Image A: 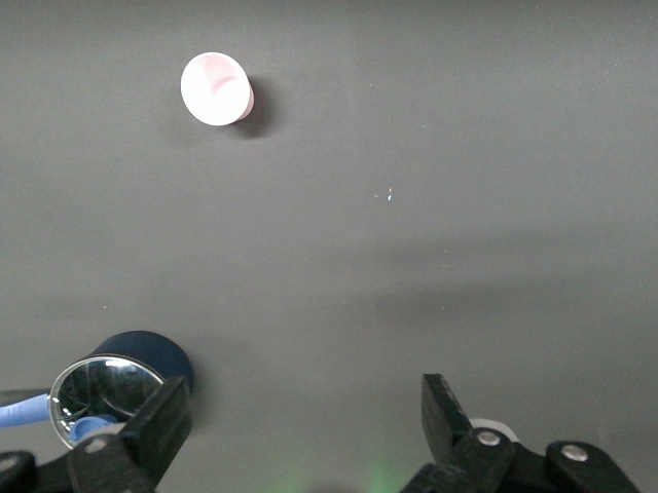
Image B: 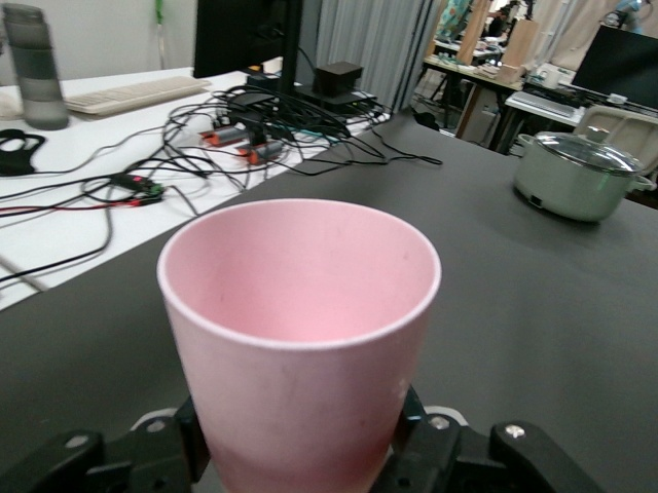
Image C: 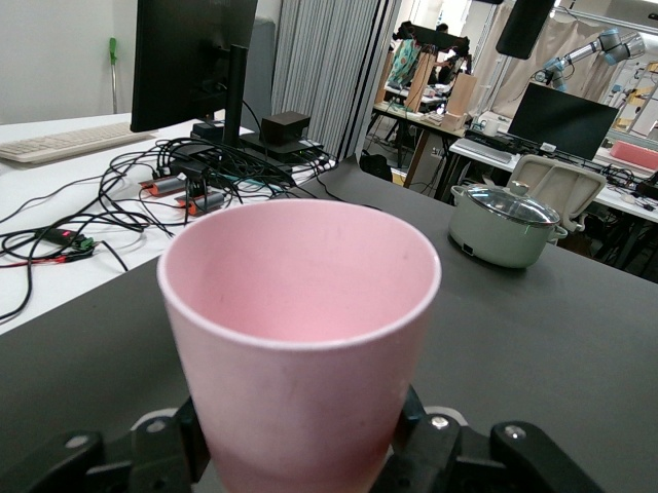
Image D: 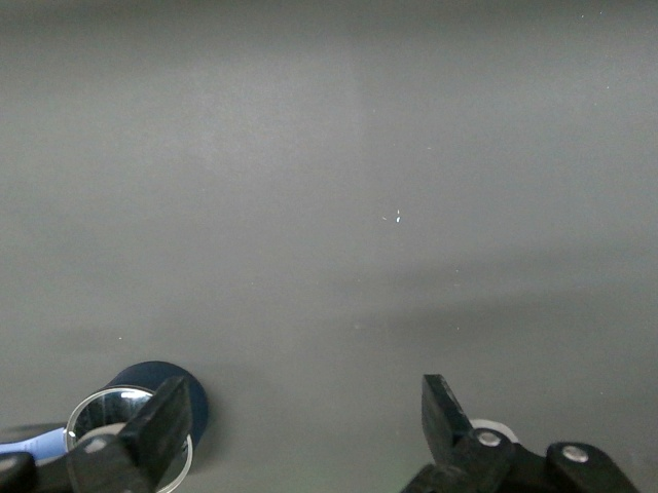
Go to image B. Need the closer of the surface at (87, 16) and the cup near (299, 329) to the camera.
Closer: the cup near (299, 329)
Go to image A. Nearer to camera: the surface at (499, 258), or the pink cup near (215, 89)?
The pink cup near (215, 89), it seems.
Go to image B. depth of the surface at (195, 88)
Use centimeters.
116.7 cm, roughly.
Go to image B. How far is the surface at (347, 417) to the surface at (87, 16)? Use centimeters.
approx 253.9 cm
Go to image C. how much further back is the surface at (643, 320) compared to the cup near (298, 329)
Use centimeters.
My estimate is 78.3 cm.
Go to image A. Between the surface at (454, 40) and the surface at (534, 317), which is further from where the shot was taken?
Looks like the surface at (534, 317).
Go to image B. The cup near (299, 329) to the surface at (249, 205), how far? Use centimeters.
approx 5.2 cm
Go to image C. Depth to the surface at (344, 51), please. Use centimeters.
The depth is 228.5 cm.
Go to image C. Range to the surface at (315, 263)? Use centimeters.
Its depth is about 13.7 cm.
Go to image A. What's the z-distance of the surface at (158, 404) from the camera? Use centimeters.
12.9 cm, roughly.
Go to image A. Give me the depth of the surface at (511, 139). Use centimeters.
That's 52.7 cm.
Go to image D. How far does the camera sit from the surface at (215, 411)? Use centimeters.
The depth is 60.9 cm.
